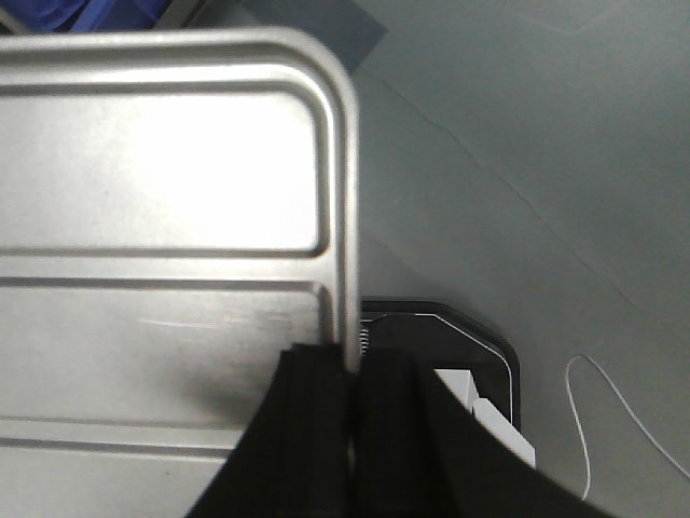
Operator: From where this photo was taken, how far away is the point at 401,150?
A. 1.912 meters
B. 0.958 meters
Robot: B
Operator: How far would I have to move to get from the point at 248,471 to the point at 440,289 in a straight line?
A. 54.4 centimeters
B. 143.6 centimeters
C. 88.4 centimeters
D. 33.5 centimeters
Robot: C
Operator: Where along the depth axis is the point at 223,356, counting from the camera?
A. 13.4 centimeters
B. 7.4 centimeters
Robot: A
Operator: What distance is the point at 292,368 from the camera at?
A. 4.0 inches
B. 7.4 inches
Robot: A
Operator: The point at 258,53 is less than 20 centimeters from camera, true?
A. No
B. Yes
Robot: B
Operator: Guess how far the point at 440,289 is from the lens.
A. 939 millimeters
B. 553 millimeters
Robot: A
